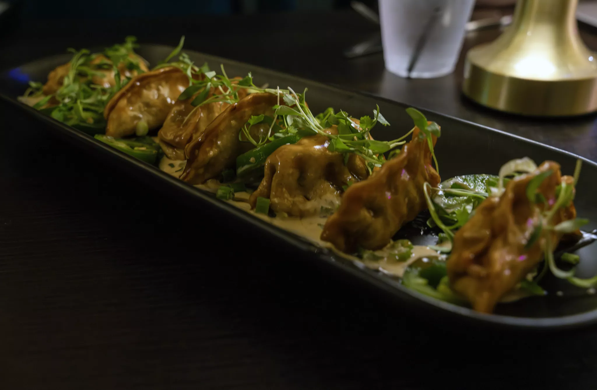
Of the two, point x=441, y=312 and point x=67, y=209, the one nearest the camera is point x=441, y=312.
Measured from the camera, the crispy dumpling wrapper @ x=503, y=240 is 34.1 cm away.
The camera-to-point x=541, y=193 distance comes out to 35.0 cm.
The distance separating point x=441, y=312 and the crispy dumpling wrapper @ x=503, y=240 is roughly 5.8 cm.
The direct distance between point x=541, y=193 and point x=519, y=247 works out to 2.9 cm.
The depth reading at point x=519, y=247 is 33.8 cm.
